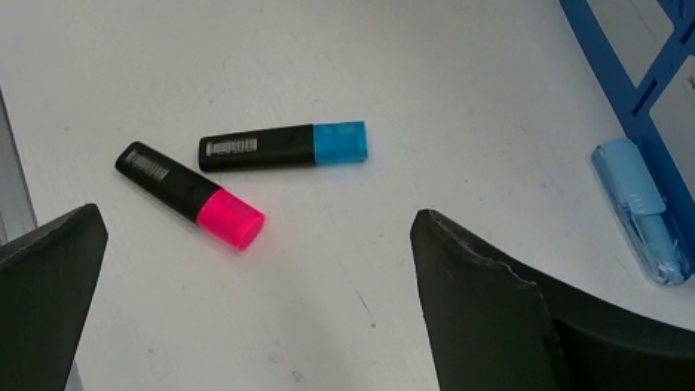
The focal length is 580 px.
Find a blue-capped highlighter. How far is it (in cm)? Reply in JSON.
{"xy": [639, 202], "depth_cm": 31.4}
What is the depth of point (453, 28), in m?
0.408
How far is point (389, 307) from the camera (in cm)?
31.4
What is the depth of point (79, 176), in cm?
38.3
